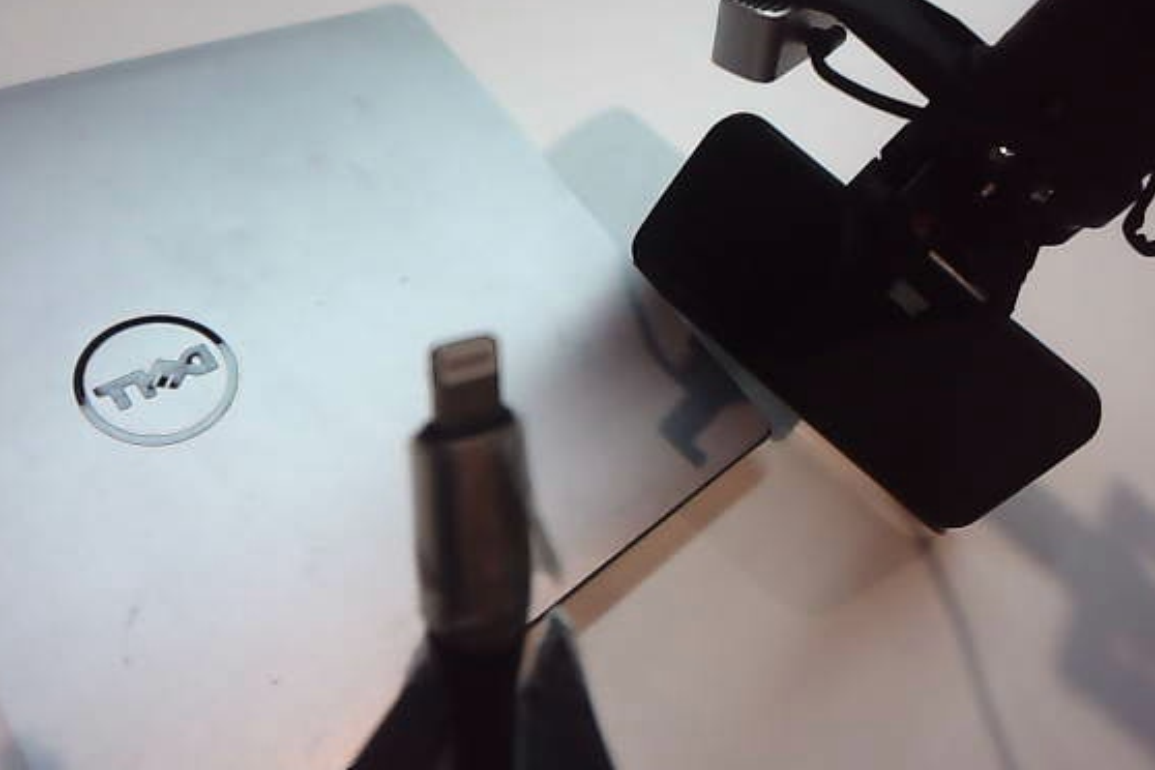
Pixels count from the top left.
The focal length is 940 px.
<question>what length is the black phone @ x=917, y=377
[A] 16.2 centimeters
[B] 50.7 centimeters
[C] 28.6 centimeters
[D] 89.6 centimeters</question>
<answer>A</answer>
